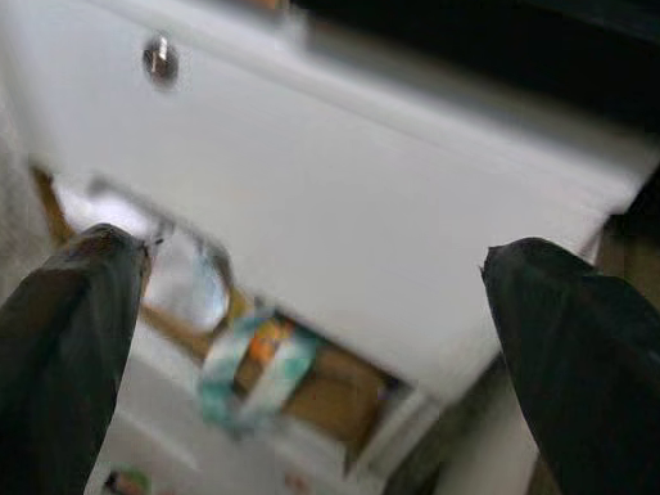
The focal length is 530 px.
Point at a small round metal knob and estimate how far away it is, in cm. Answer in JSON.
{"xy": [162, 59], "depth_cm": 26.0}
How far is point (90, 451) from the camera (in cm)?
7.6
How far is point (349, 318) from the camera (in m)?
0.30
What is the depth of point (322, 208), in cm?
26.3
